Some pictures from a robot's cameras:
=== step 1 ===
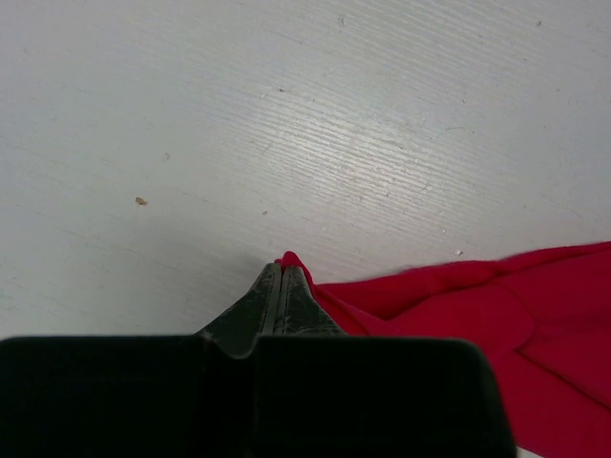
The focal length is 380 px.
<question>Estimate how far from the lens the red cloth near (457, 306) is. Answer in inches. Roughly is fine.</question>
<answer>The distance from the camera to the red cloth near (457, 306) comes out to 8 inches.</answer>
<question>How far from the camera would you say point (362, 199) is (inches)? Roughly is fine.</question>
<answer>The estimated depth of point (362, 199) from the camera is 8 inches.</answer>
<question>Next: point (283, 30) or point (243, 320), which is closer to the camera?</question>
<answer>Of the two, point (283, 30) and point (243, 320), the one nearest the camera is point (243, 320).</answer>
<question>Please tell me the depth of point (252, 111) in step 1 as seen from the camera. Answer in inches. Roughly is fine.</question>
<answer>Measured from the camera, point (252, 111) in step 1 is 8 inches away.</answer>
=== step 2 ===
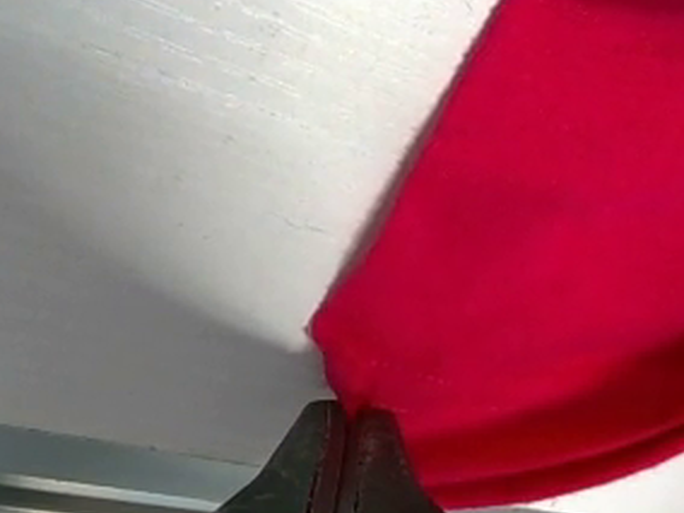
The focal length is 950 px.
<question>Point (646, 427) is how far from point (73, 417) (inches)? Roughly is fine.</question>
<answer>Taking depth into account, point (73, 417) and point (646, 427) are 4 inches apart.</answer>
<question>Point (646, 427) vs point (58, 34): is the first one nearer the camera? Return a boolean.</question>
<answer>false</answer>
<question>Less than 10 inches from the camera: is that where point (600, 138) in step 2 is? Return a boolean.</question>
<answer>true</answer>
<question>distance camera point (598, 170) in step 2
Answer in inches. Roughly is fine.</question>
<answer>The range from the camera to point (598, 170) in step 2 is 5 inches.</answer>
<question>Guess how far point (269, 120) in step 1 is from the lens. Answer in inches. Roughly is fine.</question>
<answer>From where the picture was taken, point (269, 120) in step 1 is about 8 inches away.</answer>
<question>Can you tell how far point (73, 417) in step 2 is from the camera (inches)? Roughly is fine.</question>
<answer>The picture puts point (73, 417) in step 2 at a depth of 6 inches.</answer>
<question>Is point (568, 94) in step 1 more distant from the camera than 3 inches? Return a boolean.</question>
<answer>true</answer>
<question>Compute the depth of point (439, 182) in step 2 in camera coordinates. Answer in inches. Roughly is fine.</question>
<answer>The distance between the lens and point (439, 182) in step 2 is 5 inches.</answer>
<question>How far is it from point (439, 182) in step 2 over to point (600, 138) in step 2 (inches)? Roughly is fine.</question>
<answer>In the real scene, point (439, 182) in step 2 and point (600, 138) in step 2 are separated by 1 inch, point to point.</answer>
